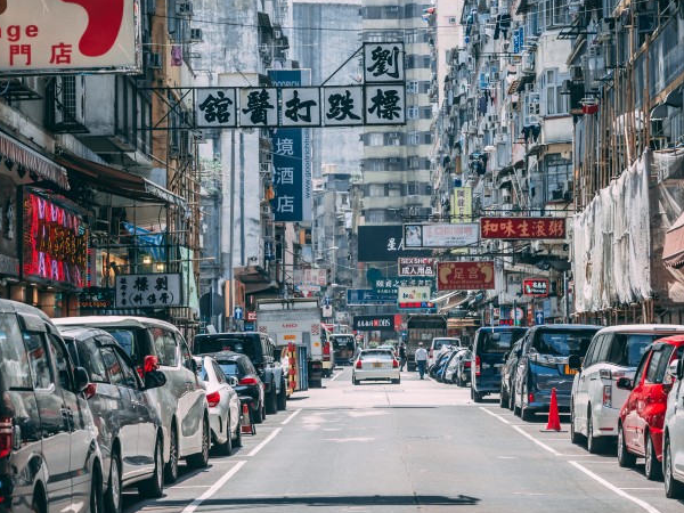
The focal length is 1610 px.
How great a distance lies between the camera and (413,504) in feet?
51.0

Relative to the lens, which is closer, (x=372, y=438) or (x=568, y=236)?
(x=372, y=438)

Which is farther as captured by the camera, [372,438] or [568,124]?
[568,124]

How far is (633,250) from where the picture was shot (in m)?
37.9

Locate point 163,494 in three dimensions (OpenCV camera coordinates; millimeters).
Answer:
(-1942, 2587, 17539)

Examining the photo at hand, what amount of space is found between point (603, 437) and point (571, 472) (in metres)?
3.12

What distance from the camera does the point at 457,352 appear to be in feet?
205

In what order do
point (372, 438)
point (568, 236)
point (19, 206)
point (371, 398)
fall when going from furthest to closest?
point (568, 236) > point (371, 398) > point (19, 206) > point (372, 438)

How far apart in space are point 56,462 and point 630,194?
93.1 feet

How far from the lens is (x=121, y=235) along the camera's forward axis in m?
39.7

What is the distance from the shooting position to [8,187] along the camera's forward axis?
103 ft

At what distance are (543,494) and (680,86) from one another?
70.7 feet

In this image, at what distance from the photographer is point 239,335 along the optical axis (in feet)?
117

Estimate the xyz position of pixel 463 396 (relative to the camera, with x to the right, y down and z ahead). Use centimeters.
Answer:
(363, 417, 4802)

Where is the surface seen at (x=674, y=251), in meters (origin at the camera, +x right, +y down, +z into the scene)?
(6.29, -0.10, 30.37)

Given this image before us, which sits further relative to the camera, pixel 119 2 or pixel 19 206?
pixel 19 206

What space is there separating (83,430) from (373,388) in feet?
151

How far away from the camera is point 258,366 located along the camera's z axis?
35476 millimetres

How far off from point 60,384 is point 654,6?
1211 inches

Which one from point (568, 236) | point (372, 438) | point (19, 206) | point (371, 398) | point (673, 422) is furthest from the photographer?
point (568, 236)

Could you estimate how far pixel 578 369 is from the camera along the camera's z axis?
26.8 metres

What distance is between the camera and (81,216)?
125 feet

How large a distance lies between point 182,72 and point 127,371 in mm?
47248
